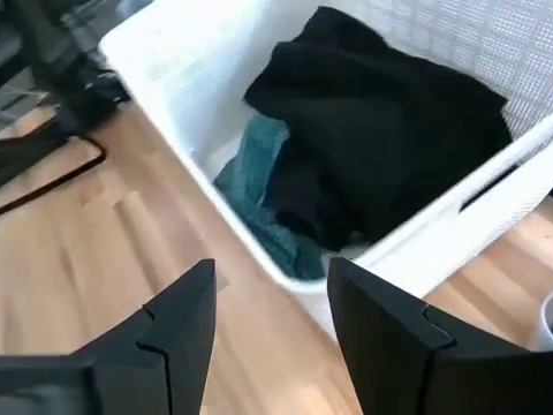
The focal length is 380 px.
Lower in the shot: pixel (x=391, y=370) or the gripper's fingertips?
pixel (x=391, y=370)

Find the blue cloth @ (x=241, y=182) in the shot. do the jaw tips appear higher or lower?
lower

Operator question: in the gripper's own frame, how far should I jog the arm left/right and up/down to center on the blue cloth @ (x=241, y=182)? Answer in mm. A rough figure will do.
left 13 millimeters / down 60 millimeters

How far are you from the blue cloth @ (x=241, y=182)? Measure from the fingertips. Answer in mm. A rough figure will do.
293 millimeters

